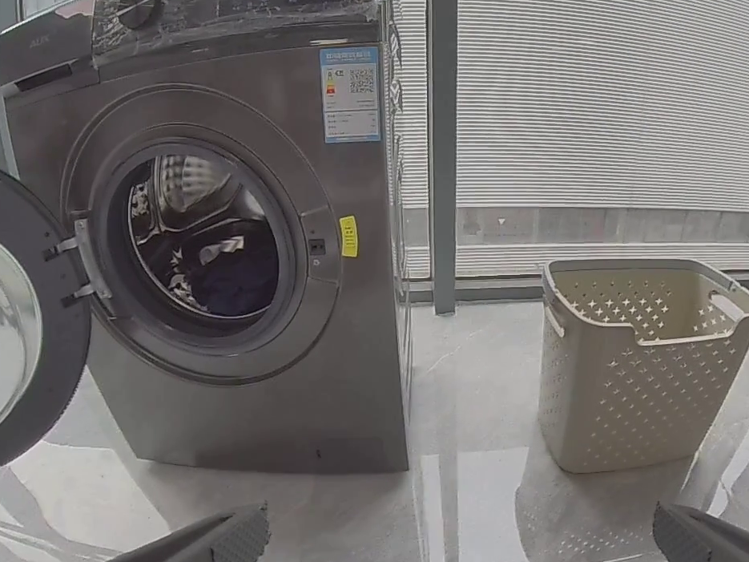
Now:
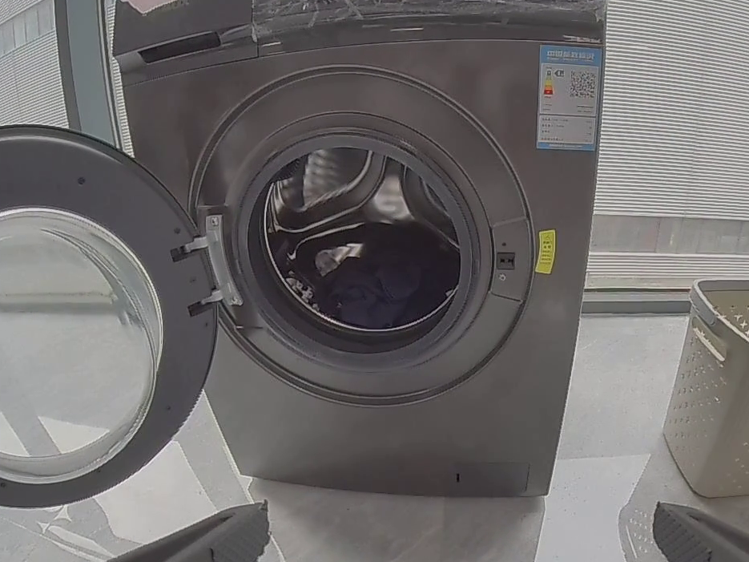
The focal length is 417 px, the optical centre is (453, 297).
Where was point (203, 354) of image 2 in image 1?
[78, 342]
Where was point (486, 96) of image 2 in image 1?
[278, 100]
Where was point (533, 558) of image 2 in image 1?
[390, 530]
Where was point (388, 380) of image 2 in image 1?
[238, 361]
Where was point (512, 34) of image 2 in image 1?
[294, 42]
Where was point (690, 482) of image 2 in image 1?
[556, 458]
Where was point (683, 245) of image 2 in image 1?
[581, 230]
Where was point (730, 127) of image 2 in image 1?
[622, 112]
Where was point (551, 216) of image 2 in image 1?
[349, 203]
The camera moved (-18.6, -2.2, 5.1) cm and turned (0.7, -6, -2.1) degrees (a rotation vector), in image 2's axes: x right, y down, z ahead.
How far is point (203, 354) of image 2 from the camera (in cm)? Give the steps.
Match in image 1: (78, 342)
Lens distortion: too large to triangulate
Estimated depth ≈ 50.8 cm
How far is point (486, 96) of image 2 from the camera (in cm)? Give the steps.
Match in image 1: (278, 100)
Lens distortion: too large to triangulate
Estimated depth ≈ 41.4 cm
